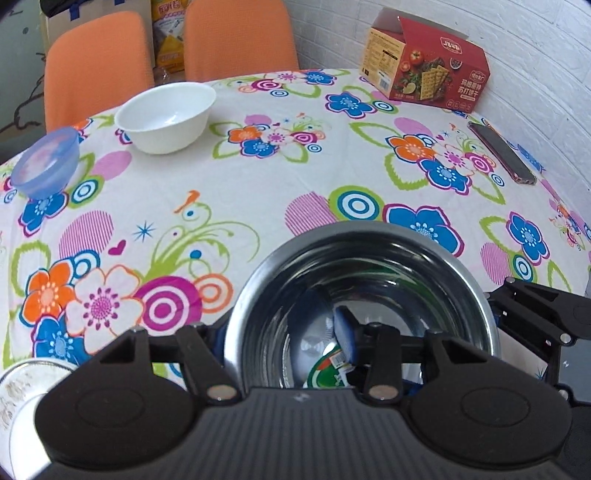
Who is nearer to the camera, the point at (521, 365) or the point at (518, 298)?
The point at (518, 298)

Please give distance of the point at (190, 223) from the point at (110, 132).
22.5 cm

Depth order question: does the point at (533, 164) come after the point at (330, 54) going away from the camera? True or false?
False

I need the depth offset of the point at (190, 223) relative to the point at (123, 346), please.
13.7 cm

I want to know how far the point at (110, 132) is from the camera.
28.0 cm

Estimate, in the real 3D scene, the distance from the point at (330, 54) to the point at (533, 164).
78.1 cm

